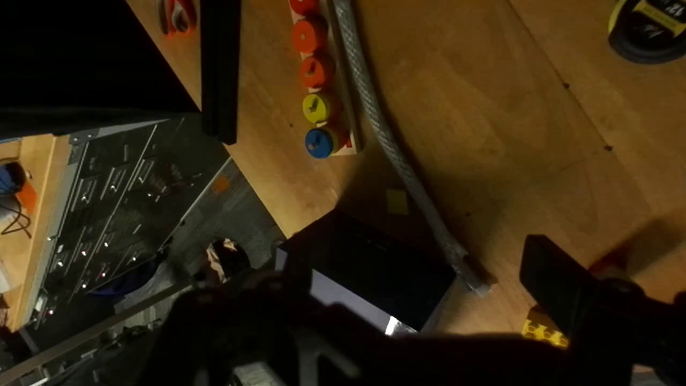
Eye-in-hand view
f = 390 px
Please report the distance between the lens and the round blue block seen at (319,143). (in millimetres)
~475 millimetres.
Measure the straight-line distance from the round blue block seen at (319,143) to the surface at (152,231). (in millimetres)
~2010 millimetres.
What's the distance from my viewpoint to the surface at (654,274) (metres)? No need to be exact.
~0.37 metres.
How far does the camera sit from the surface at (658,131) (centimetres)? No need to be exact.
~33 centimetres.
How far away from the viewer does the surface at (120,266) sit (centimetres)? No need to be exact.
~234 centimetres.
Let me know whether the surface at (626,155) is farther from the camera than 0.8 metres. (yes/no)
No.
